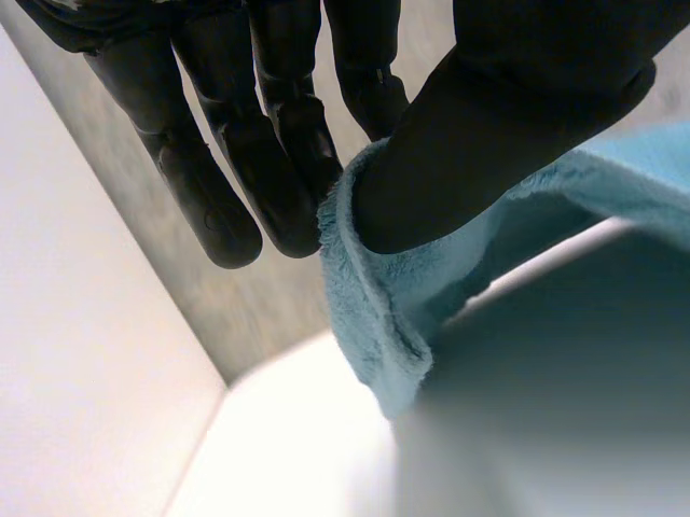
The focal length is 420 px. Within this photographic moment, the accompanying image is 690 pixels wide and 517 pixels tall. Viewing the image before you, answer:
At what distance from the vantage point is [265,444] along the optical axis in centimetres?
42.1

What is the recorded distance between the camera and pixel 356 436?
355 millimetres

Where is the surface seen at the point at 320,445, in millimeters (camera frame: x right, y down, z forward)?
(-22, 161, 371)

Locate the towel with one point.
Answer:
(378, 312)

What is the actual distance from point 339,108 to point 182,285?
0.345 meters

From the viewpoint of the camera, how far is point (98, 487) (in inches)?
13.74

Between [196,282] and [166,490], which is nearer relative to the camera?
[166,490]

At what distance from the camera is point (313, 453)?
0.365m

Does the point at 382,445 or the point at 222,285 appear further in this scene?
the point at 222,285

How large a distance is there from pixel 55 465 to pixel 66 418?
0.135ft

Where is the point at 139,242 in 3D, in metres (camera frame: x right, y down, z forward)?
(-0.300, -0.028, 0.613)

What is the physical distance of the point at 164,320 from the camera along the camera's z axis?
1.873 feet

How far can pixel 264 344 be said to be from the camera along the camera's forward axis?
0.650 m

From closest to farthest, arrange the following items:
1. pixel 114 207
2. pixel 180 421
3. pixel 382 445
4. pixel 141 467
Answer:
pixel 382 445, pixel 141 467, pixel 180 421, pixel 114 207

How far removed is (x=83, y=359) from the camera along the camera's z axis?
406 millimetres

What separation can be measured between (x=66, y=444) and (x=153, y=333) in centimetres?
19.9

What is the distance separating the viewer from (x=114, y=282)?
1.683 feet

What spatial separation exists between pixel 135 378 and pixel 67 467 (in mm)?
130
